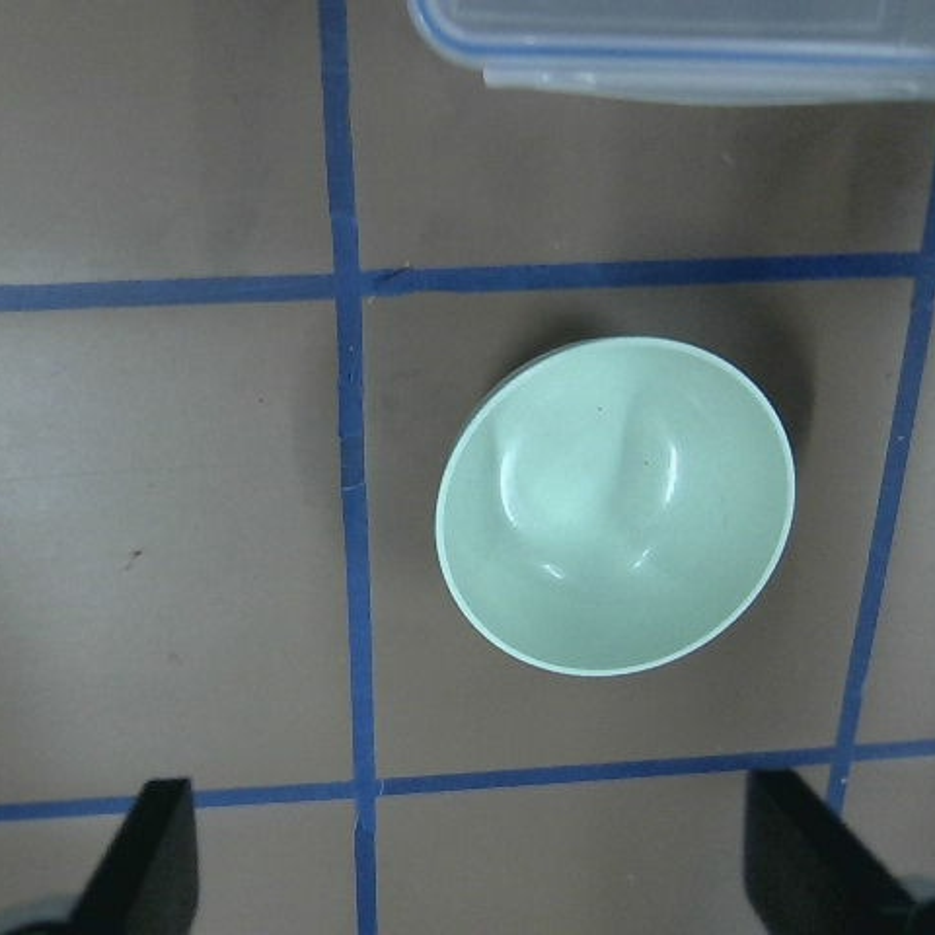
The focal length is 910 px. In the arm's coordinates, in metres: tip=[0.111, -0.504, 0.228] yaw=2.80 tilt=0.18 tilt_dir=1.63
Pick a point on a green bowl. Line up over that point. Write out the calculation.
Green bowl: pixel (616, 501)
Going straight down, the gripper lands at: (387, 458)
Error right in the image: about 0.098 m
Error up in the image: about -0.022 m
Image right, in the arm's axes = (cos(yaw), sin(yaw)) = (cos(2.80), sin(2.80)) = (-0.942, 0.335)
Image up, in the arm's axes = (-sin(yaw), cos(yaw)) = (-0.335, -0.942)
Move = error right * image right + error up * image up = 0.098 * (-0.942, 0.335) + (-0.022) * (-0.335, -0.942) = (-0.085, 0.054) m
Target = tip + move = (0.111, -0.504) + (-0.085, 0.054) = (0.026, -0.450) m
Length of the move = sqrt((-0.085)^2 + 0.054^2) = 0.101 m
Already lined up (within 0.02 m)? 0.101 >= 0.02, so no
